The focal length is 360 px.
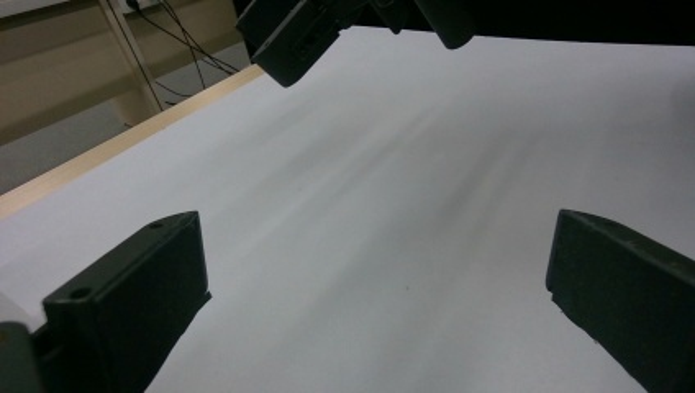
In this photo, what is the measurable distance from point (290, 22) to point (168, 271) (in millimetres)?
143

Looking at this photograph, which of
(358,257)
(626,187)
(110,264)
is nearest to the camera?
(110,264)

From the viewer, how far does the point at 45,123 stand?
107.1 cm

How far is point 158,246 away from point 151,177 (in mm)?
324

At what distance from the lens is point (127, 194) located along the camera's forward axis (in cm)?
33.7

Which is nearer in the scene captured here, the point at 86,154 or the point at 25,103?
the point at 86,154

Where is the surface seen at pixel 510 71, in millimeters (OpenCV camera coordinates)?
(213, -165, 464)

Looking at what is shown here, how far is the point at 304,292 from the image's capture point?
9.11 inches

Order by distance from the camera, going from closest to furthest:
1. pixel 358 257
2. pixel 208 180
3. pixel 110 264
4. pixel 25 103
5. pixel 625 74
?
pixel 110 264 < pixel 358 257 < pixel 208 180 < pixel 625 74 < pixel 25 103

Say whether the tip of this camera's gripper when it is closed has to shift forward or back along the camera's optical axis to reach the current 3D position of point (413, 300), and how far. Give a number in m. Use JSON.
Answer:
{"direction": "forward", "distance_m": 0.105}

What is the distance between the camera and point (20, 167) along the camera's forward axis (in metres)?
1.300

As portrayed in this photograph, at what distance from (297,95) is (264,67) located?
0.296m

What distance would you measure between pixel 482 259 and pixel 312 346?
4.88 inches

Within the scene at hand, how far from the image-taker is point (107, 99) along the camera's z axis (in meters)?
1.164

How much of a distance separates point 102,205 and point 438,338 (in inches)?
12.39

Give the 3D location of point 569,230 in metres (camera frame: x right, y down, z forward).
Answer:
(0.054, 0.008, 0.086)

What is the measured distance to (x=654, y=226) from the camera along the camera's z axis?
24.5 centimetres

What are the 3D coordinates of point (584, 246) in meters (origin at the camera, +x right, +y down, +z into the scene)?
(0.055, 0.011, 0.082)

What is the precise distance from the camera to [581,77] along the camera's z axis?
0.431 meters

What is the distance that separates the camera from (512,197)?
0.923 feet

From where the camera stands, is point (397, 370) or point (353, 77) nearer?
point (397, 370)

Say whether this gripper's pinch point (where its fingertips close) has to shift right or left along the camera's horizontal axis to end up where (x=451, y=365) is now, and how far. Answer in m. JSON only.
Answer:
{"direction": "right", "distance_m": 0.045}

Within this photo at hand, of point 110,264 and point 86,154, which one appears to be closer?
point 110,264

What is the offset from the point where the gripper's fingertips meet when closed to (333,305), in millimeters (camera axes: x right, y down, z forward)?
(-18, 60, 108)

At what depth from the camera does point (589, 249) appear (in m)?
0.080

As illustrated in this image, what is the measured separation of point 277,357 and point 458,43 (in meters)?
0.228

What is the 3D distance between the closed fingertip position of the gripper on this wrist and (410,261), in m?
0.138
